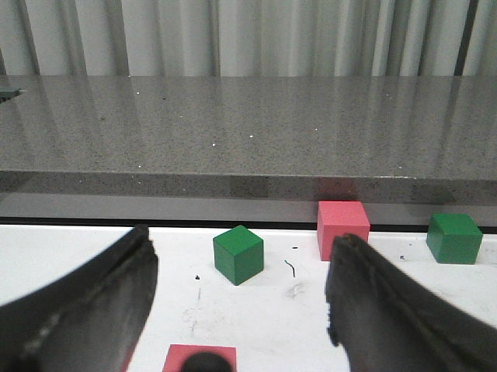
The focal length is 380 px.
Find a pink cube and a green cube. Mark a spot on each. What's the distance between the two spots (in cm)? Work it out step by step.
Pink cube: pixel (338, 217), depth ≈ 51.2 cm
Green cube: pixel (238, 248), depth ≈ 47.4 cm
Gap across the image ≈ 13.8 cm
Depth gap = 51.2 − 47.4 = 3.8 cm
Total distance = √(gap across the image² + depth gap²) = √(13.8² + 3.8²) = 14.3 cm
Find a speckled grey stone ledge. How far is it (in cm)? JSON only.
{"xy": [408, 142], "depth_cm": 64.9}
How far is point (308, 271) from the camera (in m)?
0.507
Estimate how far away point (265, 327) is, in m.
0.428
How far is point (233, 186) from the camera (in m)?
0.565
